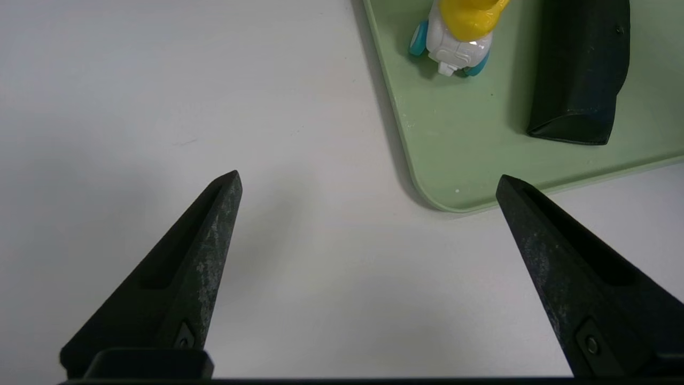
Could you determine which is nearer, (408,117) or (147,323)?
(147,323)

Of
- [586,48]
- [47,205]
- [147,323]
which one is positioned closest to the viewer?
[147,323]

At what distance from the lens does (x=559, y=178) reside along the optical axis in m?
0.272

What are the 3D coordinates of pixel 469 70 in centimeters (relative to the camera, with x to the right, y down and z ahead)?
(9.8, -9.5, 26.3)

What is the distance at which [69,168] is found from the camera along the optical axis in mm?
222

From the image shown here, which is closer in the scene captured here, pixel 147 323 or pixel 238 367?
pixel 147 323

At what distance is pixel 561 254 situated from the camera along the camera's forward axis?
0.275ft

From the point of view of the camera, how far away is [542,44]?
0.276m

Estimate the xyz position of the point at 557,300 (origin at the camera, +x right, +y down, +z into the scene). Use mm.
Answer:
(54, 26, 85)

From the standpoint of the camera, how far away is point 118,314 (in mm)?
67

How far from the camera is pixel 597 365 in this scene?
72mm

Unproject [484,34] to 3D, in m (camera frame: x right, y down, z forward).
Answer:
(0.099, -0.110, 0.235)

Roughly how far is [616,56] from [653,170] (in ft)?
0.349

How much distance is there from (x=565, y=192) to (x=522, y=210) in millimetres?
212

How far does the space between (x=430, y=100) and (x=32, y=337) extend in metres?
0.305

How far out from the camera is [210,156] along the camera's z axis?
23.7cm

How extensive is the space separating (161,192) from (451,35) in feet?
0.737

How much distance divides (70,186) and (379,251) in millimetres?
208

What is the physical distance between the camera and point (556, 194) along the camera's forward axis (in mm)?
272

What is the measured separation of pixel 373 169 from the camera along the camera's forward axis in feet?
0.829

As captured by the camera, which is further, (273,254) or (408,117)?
(408,117)

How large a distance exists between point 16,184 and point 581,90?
0.383m

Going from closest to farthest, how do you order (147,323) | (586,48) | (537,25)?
(147,323) < (586,48) < (537,25)
